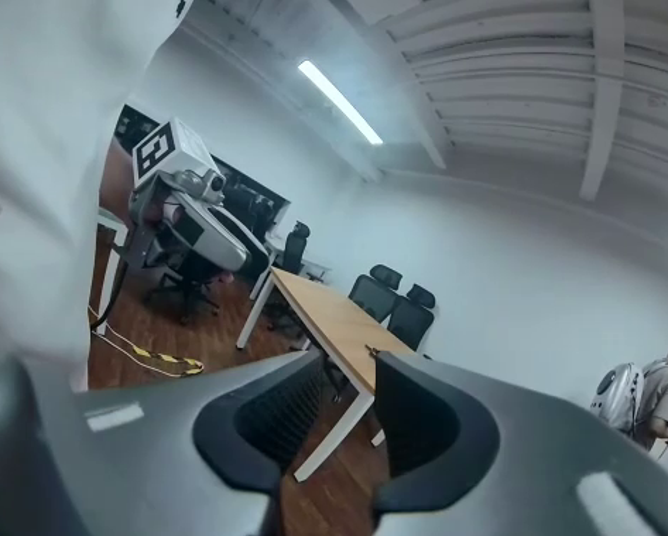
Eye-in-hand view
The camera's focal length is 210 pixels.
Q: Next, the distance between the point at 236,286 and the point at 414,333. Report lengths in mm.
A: 1827
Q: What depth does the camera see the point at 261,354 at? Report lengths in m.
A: 1.437
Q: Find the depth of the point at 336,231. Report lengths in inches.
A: 117.6
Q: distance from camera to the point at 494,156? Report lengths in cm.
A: 156.5
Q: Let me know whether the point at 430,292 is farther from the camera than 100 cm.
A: Yes.
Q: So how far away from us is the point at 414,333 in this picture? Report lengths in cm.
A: 176.9
